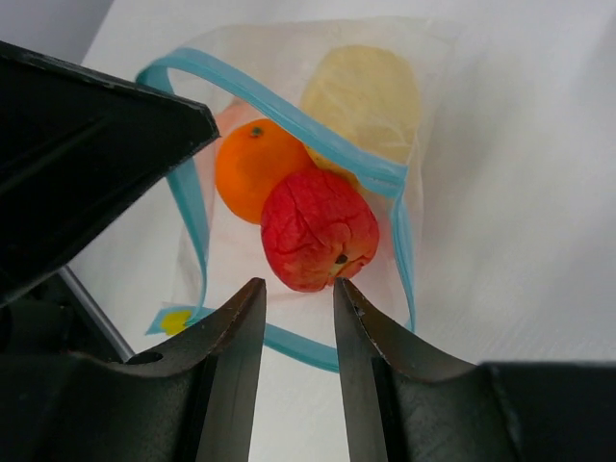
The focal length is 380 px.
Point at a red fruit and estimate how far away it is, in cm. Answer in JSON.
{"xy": [320, 226], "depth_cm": 18.5}
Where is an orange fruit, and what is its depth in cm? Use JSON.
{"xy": [257, 154], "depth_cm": 20.6}
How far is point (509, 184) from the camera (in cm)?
23.5
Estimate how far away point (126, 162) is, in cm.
11.5
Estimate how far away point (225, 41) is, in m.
0.38
